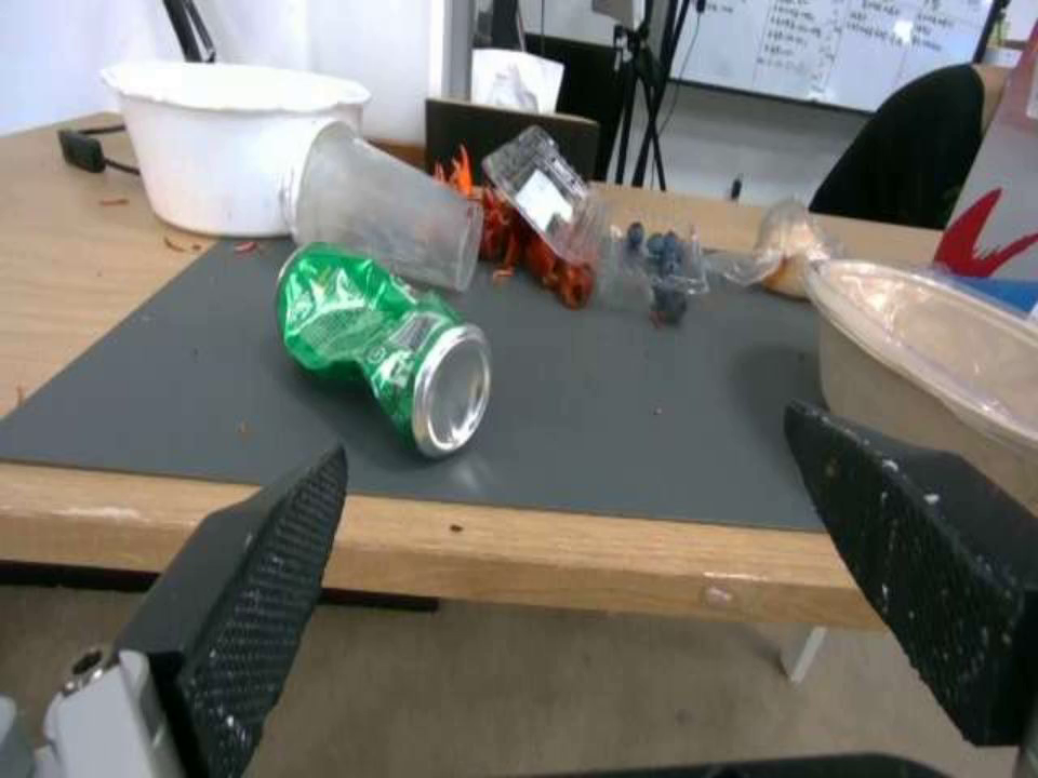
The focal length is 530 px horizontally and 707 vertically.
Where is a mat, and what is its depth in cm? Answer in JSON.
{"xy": [606, 421], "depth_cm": 32.5}
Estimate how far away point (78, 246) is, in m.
0.422
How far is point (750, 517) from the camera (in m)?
0.275
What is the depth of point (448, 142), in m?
0.684
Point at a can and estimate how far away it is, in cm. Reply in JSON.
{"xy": [384, 347], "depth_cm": 27.2}
